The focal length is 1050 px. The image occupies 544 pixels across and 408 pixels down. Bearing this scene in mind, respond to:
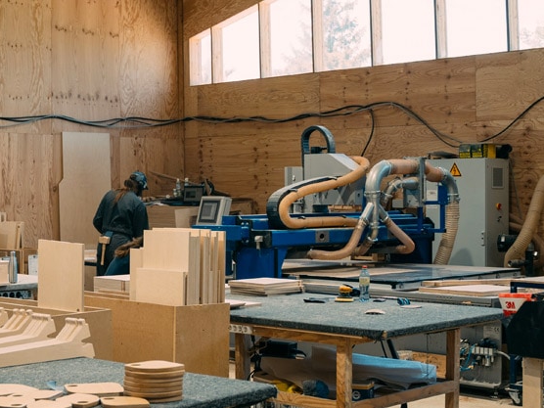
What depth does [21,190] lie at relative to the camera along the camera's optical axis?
34.3 feet

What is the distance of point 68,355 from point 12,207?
697 cm

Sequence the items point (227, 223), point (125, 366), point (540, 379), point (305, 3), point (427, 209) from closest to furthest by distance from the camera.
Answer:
1. point (125, 366)
2. point (540, 379)
3. point (227, 223)
4. point (427, 209)
5. point (305, 3)

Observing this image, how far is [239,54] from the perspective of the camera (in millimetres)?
11490

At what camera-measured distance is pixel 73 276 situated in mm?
4295

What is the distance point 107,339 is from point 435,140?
6.37m

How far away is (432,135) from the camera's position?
32.9 ft

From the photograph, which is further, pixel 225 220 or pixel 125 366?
pixel 225 220

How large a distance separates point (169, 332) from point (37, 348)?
0.76m

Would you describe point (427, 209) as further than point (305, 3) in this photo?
No

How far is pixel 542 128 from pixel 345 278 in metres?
3.47

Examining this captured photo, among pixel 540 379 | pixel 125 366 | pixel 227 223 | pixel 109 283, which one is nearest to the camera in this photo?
pixel 125 366

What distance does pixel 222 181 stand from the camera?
1167 centimetres

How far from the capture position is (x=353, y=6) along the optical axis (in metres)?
10.6

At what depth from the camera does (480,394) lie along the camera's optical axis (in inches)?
264

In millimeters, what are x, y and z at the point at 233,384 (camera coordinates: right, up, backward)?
(-119, -552, -3211)

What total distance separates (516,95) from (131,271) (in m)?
5.88

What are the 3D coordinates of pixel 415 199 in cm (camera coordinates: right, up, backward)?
(105, 4, -790)

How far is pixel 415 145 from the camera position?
10.1m

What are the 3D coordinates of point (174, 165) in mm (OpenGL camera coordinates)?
(-1117, 439, -11973)

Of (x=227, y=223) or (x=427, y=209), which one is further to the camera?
(x=427, y=209)

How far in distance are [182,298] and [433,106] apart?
619cm

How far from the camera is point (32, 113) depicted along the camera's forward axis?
10.5m
